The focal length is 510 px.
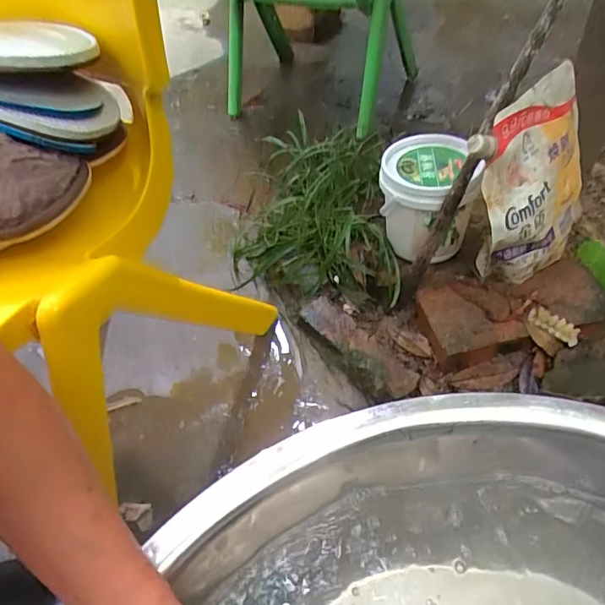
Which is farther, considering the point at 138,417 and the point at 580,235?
the point at 580,235

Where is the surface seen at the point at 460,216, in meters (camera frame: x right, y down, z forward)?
(0.197, -0.107, 0.637)

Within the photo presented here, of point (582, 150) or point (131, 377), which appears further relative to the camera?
point (131, 377)

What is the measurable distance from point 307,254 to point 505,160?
29.0cm

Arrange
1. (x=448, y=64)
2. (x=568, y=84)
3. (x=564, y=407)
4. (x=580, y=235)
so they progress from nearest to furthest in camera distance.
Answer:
(x=564, y=407), (x=568, y=84), (x=580, y=235), (x=448, y=64)

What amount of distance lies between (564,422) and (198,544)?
0.982 feet

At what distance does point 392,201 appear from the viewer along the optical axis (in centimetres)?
63.9

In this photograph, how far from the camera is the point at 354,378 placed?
61.7 centimetres

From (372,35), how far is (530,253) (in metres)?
0.489

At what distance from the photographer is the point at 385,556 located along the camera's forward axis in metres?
0.424

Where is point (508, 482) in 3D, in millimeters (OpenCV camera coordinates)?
(179, 156, 444)

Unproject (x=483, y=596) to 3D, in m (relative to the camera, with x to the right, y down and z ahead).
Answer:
(0.157, 0.255, 0.443)

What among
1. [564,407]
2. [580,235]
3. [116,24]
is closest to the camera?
[116,24]

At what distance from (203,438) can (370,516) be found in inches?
9.52

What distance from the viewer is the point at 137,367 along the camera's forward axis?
0.750 metres

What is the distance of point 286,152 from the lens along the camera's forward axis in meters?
0.751

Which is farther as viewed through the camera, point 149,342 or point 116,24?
point 149,342

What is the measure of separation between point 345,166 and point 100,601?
24.81 inches

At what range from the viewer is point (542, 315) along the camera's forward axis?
60.4 cm

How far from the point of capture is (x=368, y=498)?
444 mm

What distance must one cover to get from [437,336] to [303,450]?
0.928 feet

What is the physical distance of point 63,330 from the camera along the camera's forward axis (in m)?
0.399

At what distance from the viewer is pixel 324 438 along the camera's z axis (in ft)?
1.333
